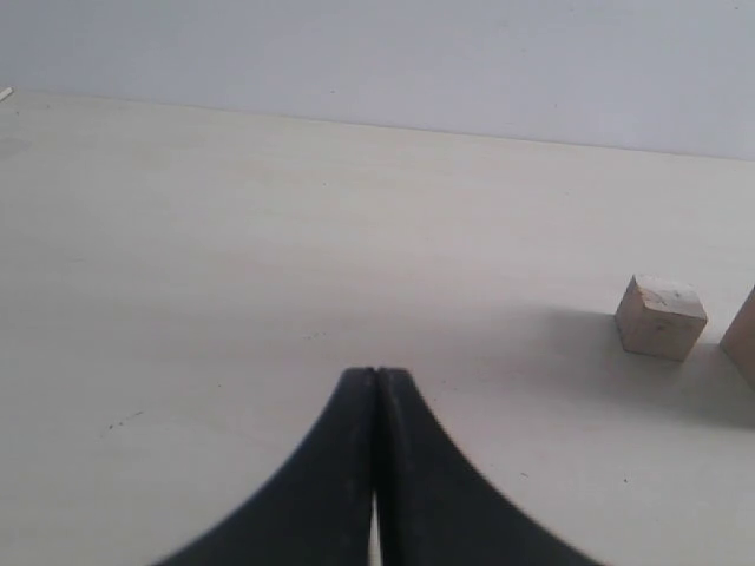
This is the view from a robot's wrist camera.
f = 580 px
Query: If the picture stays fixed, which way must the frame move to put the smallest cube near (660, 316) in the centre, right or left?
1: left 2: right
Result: 2
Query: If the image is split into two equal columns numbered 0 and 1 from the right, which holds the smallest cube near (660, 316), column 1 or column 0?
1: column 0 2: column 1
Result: 1
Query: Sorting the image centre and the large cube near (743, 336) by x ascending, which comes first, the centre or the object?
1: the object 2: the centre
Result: 2
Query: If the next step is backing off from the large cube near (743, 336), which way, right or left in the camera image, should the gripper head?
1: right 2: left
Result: 2
